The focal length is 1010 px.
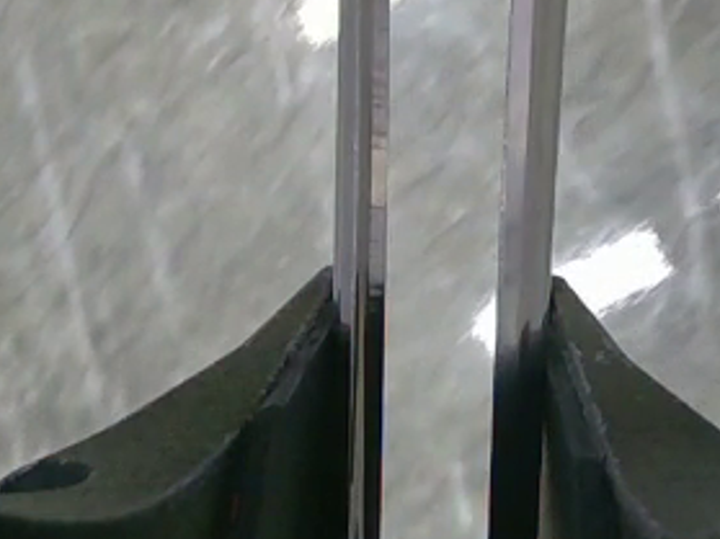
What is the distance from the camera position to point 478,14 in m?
0.332

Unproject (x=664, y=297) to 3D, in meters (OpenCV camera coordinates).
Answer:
(0.105, 0.010, 0.343)

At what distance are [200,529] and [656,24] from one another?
0.949 feet

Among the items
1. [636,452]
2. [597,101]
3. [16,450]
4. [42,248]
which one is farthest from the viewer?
[16,450]

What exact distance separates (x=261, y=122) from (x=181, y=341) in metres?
0.093

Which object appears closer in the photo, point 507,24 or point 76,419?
point 507,24

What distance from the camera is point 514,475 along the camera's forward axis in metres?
0.112

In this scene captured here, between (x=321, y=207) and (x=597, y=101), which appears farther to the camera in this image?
(x=321, y=207)

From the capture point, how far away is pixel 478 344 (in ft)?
1.209

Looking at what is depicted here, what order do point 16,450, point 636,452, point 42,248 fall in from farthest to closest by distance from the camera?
point 16,450, point 42,248, point 636,452

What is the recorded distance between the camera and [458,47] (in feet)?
1.108

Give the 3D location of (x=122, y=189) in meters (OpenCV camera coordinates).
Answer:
(-0.088, -0.031, 0.390)

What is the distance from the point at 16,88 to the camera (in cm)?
39.0

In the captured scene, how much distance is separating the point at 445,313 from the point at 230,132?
10.1 cm

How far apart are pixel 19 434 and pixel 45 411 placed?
1.7 centimetres

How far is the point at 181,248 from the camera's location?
1.280ft

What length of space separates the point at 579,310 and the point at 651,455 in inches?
1.70

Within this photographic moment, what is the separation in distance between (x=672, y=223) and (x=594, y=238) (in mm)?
27

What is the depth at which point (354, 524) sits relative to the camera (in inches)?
4.98

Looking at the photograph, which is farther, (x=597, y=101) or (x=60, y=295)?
(x=60, y=295)

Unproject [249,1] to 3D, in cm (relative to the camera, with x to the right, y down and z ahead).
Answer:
(-3.9, -9.4, 35.4)

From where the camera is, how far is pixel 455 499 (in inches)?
15.34

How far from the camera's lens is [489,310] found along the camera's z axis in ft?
1.192
